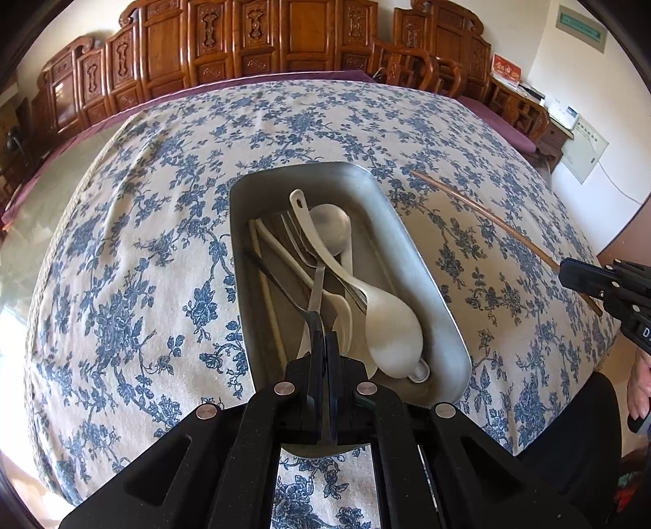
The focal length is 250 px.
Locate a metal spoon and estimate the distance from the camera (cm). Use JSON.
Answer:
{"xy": [276, 282], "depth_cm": 20.1}

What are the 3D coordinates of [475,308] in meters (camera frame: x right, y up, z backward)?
(0.144, -0.030, -0.207)

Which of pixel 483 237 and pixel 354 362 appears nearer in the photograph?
pixel 354 362

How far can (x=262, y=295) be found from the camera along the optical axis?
0.19 m

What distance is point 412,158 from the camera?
1.069 feet

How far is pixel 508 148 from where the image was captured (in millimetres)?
444

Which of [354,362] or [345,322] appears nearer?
[354,362]

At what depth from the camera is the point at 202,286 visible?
0.642 ft

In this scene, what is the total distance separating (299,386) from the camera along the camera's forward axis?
0.278ft

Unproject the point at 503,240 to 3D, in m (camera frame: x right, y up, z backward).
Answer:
(0.228, 0.046, -0.259)

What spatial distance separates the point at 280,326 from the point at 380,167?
242 millimetres

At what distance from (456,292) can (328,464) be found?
0.18 m

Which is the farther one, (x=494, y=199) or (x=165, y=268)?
(x=494, y=199)

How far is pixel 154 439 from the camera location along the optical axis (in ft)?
0.41

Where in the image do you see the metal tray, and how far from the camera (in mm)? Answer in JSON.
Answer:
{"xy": [423, 285], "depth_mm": 164}

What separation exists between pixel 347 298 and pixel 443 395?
100 mm

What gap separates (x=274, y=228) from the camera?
227 mm

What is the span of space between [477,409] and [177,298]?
27.2cm

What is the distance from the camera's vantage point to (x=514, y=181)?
1.151 feet
